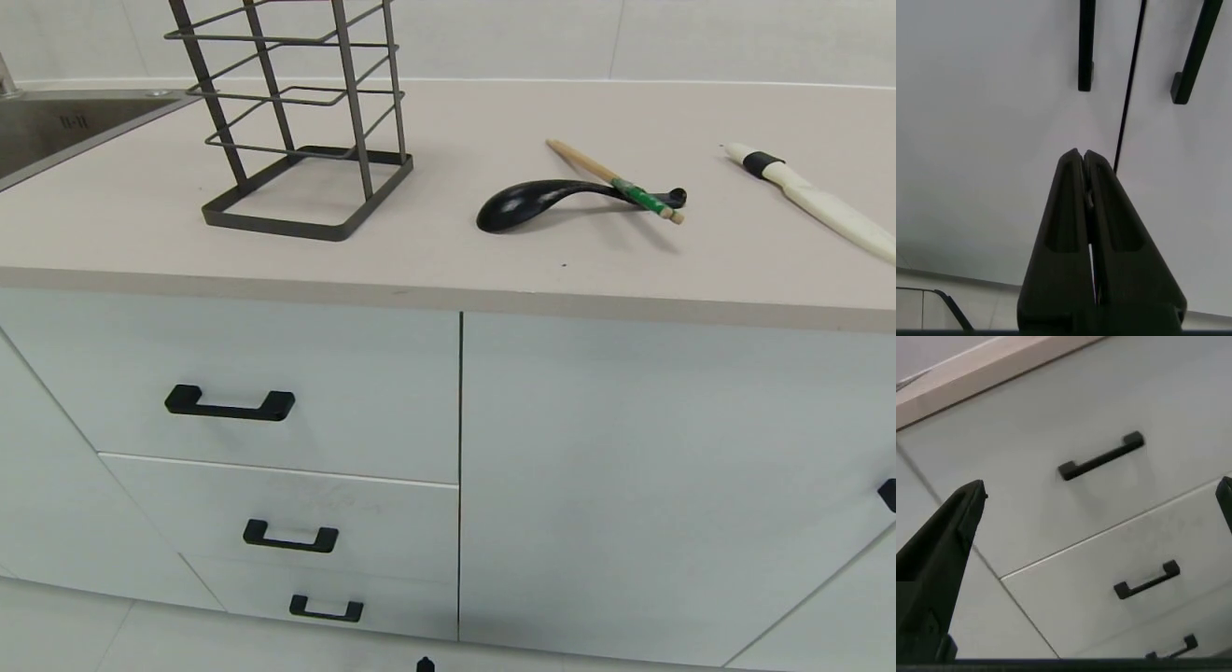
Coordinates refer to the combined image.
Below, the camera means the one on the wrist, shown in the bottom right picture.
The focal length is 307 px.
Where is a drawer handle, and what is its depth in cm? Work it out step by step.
Location: (1102, 458)
Opposite edges: (1060, 475), (1142, 437)
Apparent span = sqrt((1142 - 1060)**2 + (475 - 437)**2) = 90 px
Real span ~ 9.3 cm
Depth = focal length * real span / apparent span = 307 * 9.3 / 90 = 31.7 cm
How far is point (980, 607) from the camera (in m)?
0.391
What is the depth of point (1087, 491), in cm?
34.3
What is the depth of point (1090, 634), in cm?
46.5
